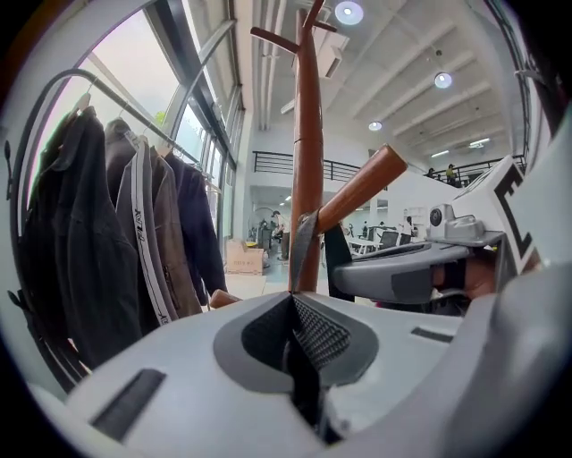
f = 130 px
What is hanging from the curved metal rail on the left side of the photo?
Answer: Several jackets
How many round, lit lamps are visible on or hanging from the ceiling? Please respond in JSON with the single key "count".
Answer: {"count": 3}
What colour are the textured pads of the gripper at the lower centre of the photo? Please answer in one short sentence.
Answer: The textured pads are black.
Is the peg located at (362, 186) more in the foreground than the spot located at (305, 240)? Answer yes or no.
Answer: Yes
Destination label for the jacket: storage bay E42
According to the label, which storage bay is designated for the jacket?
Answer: Storage bay E42
